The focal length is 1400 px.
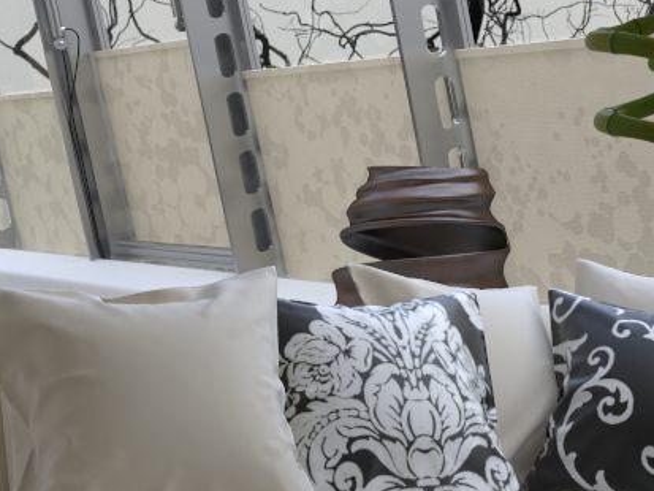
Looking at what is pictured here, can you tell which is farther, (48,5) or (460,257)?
(48,5)

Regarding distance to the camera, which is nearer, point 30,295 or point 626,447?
point 30,295

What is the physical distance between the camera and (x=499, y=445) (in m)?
2.79

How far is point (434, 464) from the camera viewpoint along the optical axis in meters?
2.67

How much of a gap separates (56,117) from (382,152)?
10.1 ft

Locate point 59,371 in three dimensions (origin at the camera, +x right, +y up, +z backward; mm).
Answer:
(-462, -216, -2445)

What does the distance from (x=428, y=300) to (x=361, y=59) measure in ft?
10.7

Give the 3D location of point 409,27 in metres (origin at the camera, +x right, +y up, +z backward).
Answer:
(0.33, 0.87, -5.54)

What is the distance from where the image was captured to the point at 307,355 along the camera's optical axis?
8.93 feet

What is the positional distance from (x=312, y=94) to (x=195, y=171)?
4.04 ft

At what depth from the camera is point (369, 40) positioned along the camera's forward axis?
6.15 metres

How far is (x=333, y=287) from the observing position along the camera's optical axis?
20.9 ft

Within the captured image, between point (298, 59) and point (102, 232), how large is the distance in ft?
7.06

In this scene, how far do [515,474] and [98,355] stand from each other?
2.93 ft

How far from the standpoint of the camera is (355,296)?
15.3 feet

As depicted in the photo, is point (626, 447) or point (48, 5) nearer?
point (626, 447)

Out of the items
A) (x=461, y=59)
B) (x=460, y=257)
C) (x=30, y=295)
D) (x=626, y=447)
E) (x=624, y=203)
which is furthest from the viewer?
(x=461, y=59)

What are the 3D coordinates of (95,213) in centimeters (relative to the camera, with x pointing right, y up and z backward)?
(-135, 19, -818)

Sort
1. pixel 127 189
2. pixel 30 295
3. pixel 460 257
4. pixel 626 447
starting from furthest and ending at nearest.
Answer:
pixel 127 189 → pixel 460 257 → pixel 626 447 → pixel 30 295

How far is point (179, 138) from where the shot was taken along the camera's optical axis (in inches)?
296

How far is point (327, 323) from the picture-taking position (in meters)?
2.77

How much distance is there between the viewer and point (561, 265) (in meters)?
5.53

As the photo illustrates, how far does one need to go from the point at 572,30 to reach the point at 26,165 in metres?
4.85
